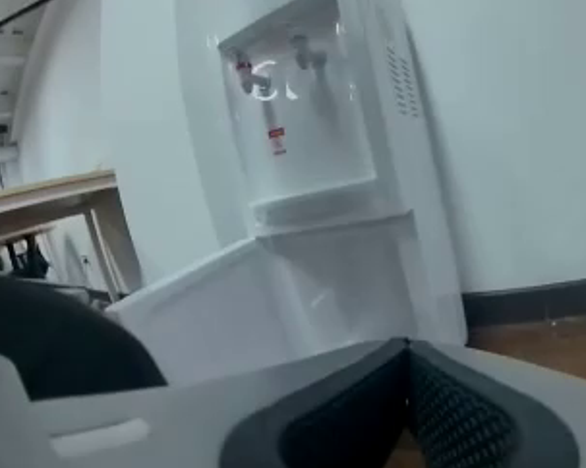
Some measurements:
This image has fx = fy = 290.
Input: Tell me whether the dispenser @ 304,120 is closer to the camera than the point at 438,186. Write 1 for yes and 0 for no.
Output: 1
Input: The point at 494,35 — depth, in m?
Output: 0.415 m, roughly.
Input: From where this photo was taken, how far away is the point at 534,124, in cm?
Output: It's roughly 41.6 cm from the lens.
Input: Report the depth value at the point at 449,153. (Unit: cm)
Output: Estimated at 54.2 cm.
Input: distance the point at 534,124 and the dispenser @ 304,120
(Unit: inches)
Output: 18.0 in or so.
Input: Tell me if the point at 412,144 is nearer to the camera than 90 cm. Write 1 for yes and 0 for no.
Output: 1
